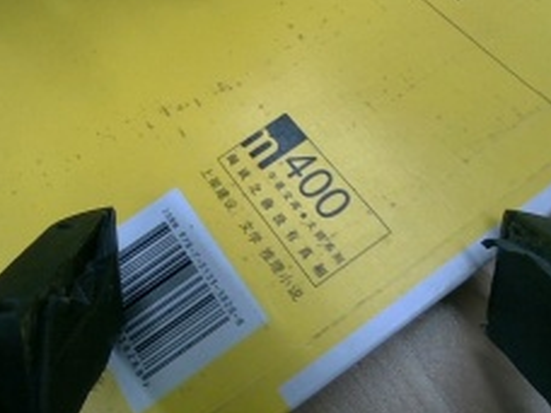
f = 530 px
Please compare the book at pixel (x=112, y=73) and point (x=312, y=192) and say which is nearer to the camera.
point (x=312, y=192)
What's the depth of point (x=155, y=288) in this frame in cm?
9.1 cm
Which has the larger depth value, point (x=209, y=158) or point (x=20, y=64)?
point (x=20, y=64)
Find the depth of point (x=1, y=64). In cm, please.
12.9 cm
